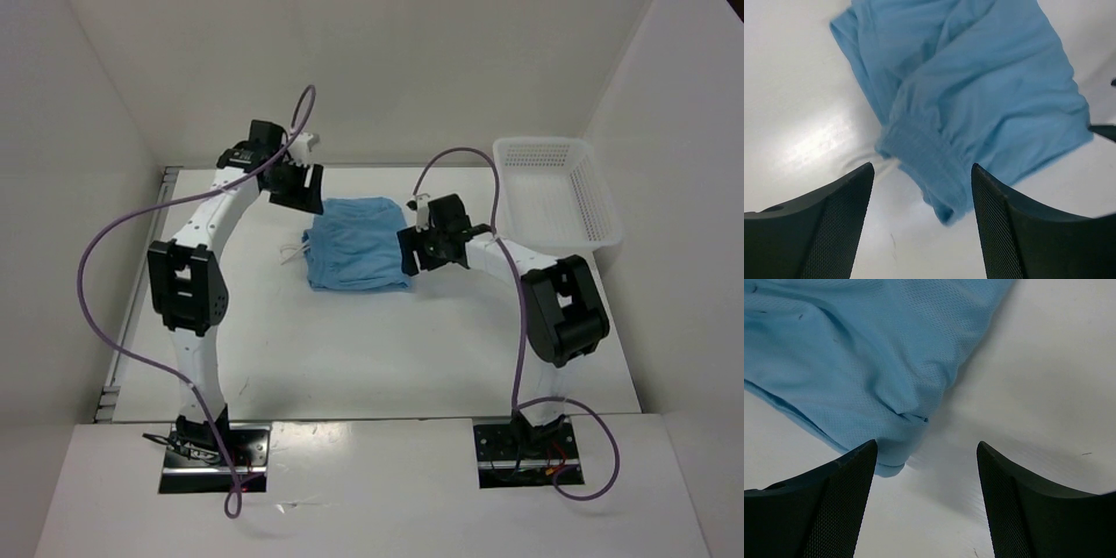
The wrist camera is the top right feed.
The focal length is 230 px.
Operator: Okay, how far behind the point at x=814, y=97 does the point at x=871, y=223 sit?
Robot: 4.5 centimetres
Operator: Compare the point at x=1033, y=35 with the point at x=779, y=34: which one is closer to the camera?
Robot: the point at x=779, y=34
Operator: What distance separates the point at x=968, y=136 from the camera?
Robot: 26.5 centimetres
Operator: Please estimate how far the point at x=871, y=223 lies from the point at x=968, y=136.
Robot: 17.1 centimetres
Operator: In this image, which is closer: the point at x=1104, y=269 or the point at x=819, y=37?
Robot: the point at x=1104, y=269
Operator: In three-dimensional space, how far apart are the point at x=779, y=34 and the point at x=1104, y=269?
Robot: 30.3 centimetres
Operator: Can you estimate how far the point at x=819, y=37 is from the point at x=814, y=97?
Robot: 6.5 centimetres
